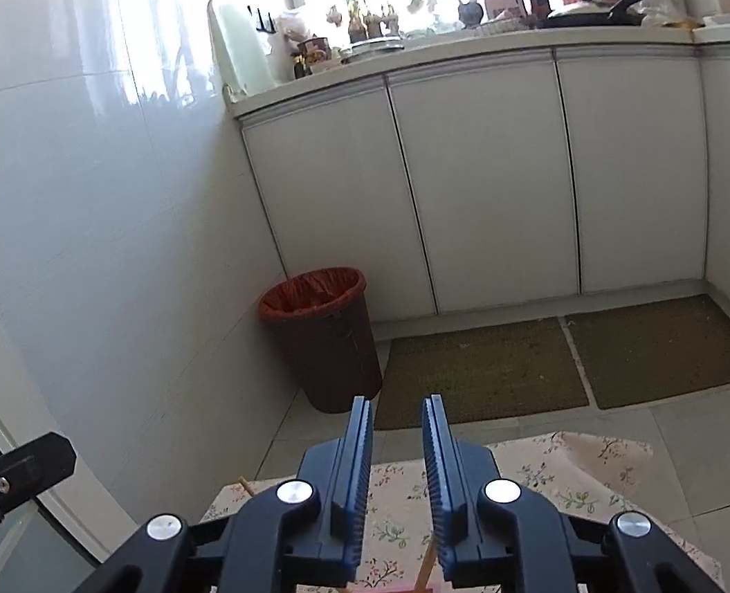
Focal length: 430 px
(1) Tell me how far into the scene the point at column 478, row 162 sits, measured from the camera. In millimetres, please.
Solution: That's 971 mm.
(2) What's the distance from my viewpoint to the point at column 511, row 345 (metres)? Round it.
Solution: Around 1.10 m.
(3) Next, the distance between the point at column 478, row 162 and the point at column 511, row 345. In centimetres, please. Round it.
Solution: Close to 49 cm.
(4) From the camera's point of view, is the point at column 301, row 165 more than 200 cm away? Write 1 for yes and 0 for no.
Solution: 0
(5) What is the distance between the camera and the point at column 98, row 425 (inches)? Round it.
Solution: It's 21 in away.
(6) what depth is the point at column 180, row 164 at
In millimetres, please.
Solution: It's 810 mm away.
